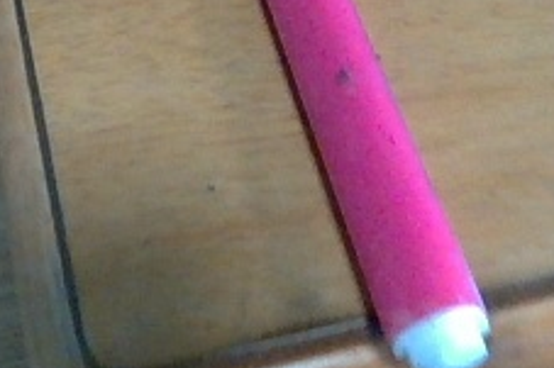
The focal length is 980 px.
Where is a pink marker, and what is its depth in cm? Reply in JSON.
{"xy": [425, 298], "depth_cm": 14.7}
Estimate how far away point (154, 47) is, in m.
0.195
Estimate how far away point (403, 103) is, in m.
0.184
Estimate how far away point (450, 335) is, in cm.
14.5
